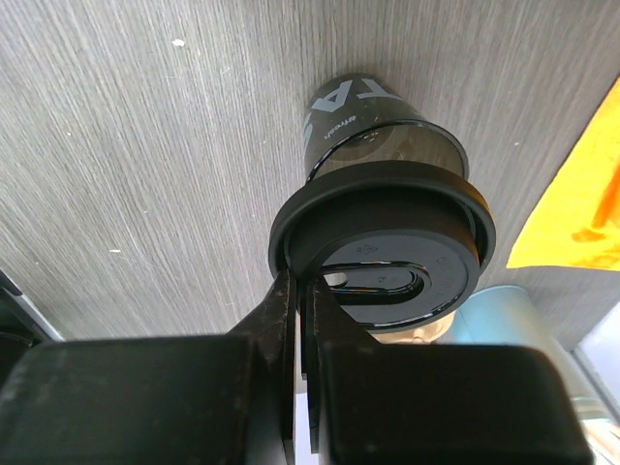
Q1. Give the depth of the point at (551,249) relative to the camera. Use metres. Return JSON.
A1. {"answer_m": 0.401}

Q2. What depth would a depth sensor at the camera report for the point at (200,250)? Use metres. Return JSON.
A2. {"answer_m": 0.337}

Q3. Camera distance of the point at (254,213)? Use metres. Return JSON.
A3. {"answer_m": 0.316}

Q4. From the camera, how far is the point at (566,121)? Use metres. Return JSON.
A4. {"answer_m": 0.297}

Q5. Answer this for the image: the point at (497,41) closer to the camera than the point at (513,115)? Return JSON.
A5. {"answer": true}

